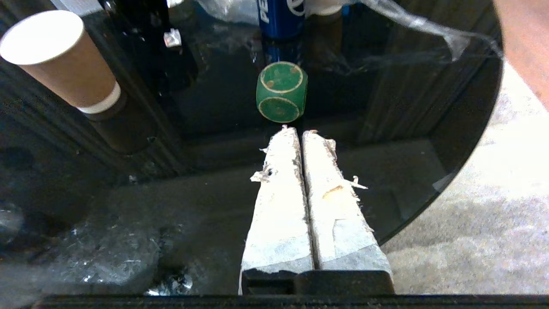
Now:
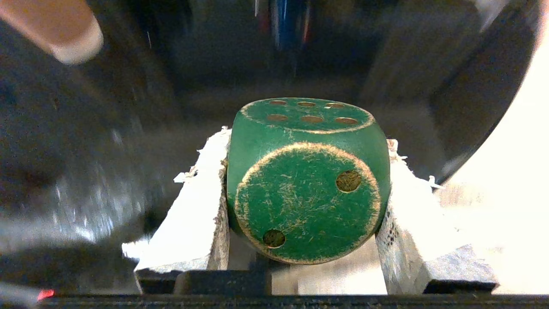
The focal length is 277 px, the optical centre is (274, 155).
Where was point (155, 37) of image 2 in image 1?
[167, 93]
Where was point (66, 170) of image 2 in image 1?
[86, 215]
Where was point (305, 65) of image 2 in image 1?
hidden
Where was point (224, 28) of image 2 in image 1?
[227, 82]
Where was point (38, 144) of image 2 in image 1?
[62, 193]
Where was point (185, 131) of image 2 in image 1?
[195, 175]
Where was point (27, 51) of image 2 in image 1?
[57, 112]
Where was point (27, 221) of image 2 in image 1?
[49, 265]
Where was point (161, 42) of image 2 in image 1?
[173, 97]
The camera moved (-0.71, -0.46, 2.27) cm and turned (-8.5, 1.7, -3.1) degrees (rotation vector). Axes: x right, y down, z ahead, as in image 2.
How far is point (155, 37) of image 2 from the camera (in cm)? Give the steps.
In image 1: (167, 93)
Lens distortion: small
With the camera's turn undone = (167, 93) rotated by (8.5, -1.7, 3.1) degrees = (157, 41)
Disparity in y = 41 − 37 = 4 px, too small to triangulate
Estimated depth ≈ 32.2 cm
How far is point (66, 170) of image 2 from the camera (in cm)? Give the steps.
In image 1: (86, 215)
Lens distortion: small
With the camera's turn undone = (86, 215) rotated by (8.5, -1.7, 3.1) degrees = (75, 163)
Disparity in x = 75 − 66 = 9 px, too small to triangulate
Estimated depth ≈ 26.5 cm
